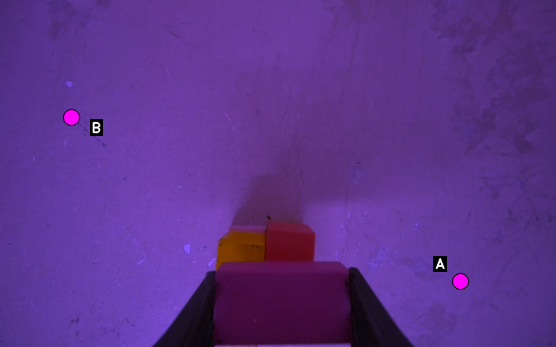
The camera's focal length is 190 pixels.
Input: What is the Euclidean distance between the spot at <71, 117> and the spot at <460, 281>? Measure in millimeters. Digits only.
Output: 351
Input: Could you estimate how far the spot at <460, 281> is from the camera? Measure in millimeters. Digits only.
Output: 164
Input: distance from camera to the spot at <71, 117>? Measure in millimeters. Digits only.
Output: 163
